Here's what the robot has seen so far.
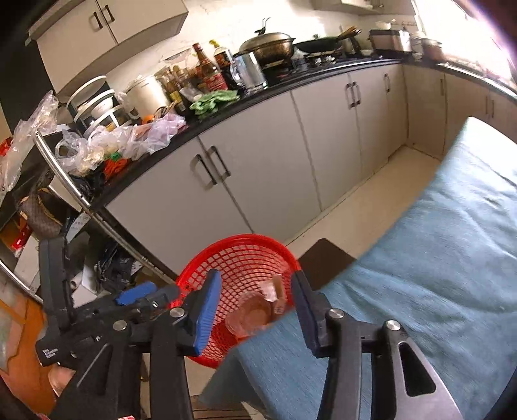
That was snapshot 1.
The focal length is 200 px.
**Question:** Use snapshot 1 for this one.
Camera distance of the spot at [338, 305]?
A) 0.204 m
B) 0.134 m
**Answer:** B) 0.134 m

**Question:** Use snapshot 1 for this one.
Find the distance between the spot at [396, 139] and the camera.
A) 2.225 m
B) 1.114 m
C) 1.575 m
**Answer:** B) 1.114 m

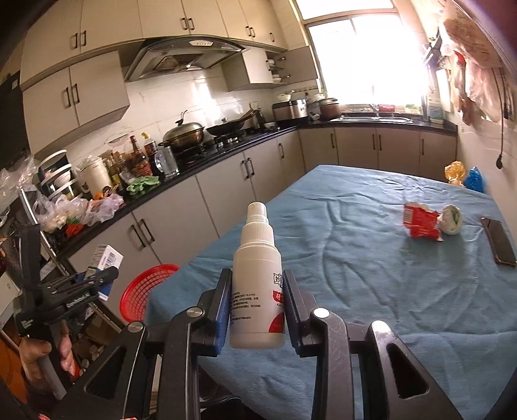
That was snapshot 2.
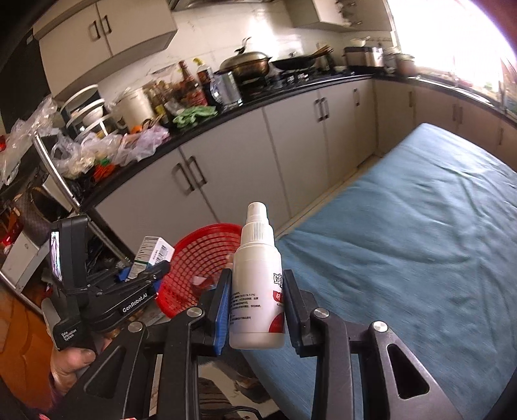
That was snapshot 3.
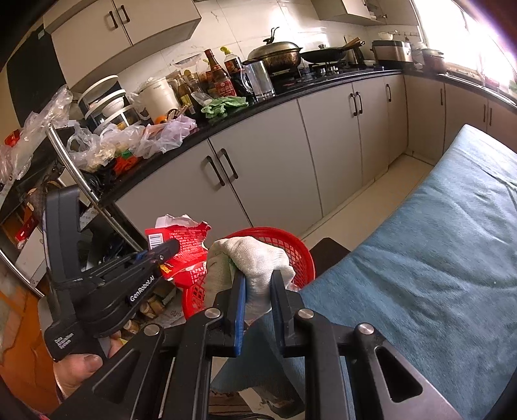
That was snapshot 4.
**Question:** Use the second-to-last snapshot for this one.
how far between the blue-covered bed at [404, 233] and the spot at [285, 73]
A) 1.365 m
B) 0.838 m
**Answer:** A) 1.365 m

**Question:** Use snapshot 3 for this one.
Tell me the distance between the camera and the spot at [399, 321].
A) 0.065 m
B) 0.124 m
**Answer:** B) 0.124 m

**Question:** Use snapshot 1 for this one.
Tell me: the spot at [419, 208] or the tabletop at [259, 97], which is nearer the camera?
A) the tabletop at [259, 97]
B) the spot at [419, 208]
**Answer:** B) the spot at [419, 208]

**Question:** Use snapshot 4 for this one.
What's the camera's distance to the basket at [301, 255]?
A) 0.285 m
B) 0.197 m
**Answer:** A) 0.285 m

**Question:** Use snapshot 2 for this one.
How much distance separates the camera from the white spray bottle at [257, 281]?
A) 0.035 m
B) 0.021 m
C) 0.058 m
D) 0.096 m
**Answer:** D) 0.096 m

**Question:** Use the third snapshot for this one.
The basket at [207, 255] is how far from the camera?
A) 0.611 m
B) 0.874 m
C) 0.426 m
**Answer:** C) 0.426 m

